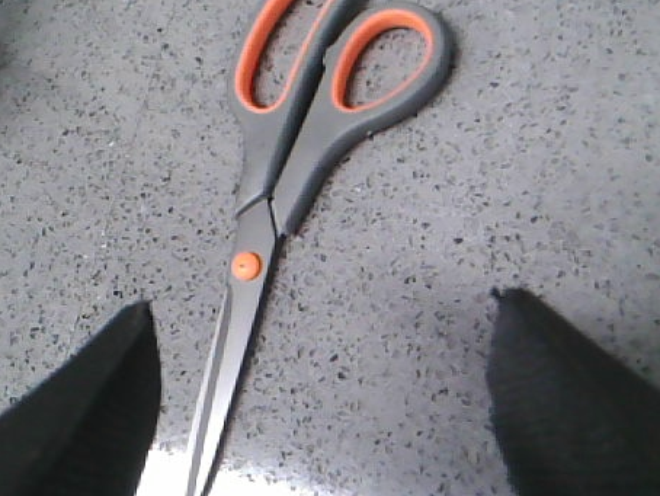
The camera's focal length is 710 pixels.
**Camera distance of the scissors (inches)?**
I'd say 10.0 in.

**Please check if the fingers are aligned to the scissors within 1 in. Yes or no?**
yes

